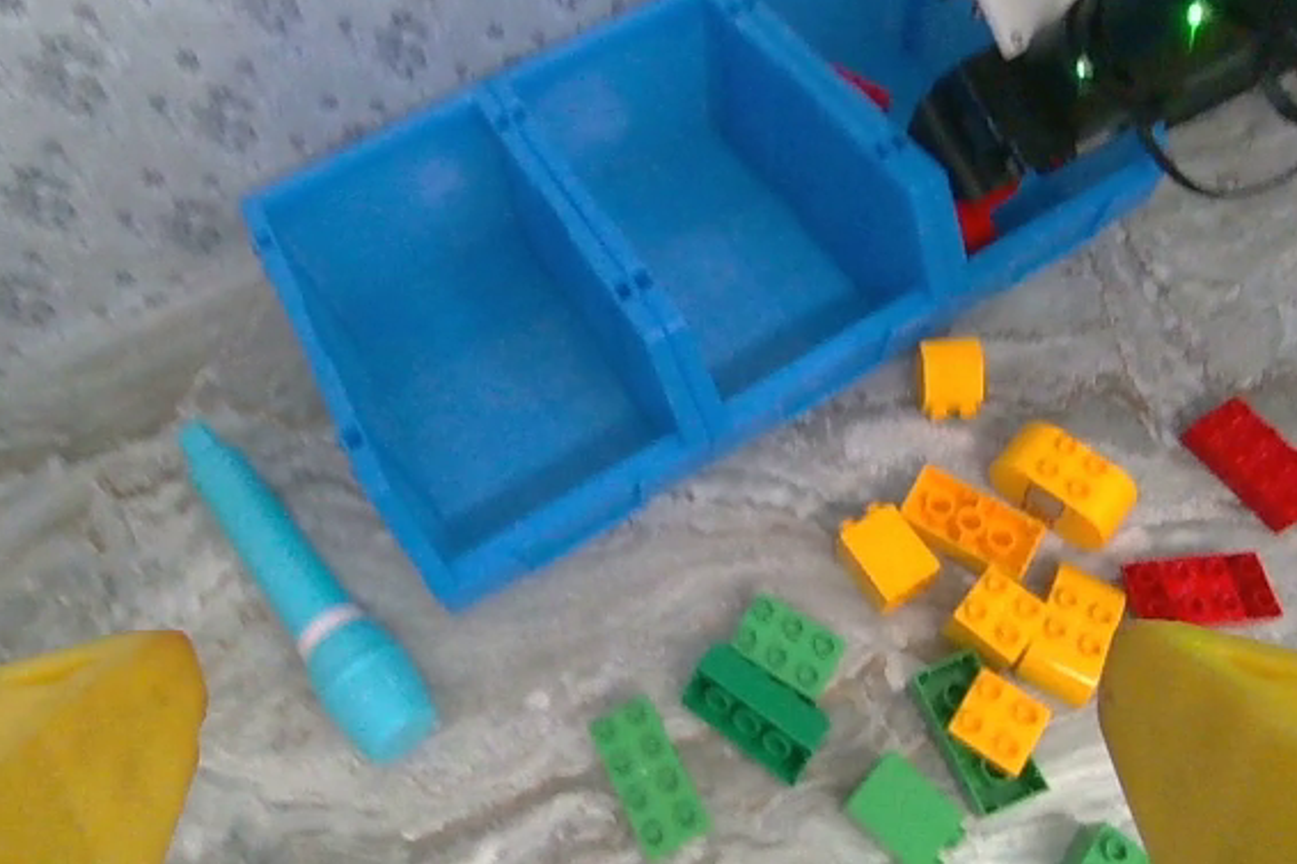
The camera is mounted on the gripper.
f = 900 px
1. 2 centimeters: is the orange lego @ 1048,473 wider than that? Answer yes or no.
yes
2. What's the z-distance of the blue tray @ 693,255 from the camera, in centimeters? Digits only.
57.1
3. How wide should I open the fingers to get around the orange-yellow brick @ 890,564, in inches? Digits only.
1.4
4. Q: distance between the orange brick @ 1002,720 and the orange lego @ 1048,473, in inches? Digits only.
4.7
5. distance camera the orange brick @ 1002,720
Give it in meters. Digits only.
0.381
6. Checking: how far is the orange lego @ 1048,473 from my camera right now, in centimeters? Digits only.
43.6
